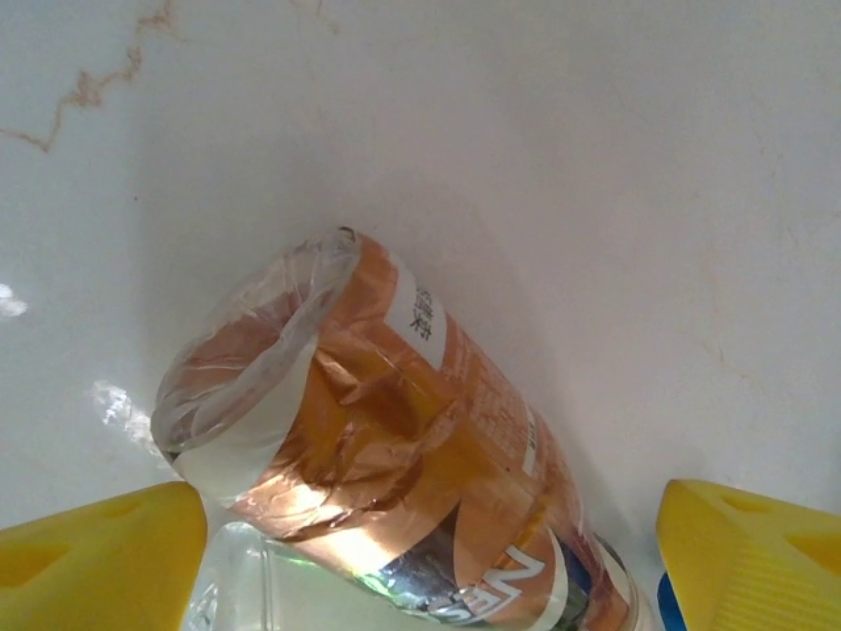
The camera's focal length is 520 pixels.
<question>Describe the move, relative to the hand, that would put the fingertips at the copper-labelled bottle at pixel column 393, row 446. [cm]</question>
<answer>left 0.6 centimetres, up 1.7 centimetres and back 0.4 centimetres</answer>
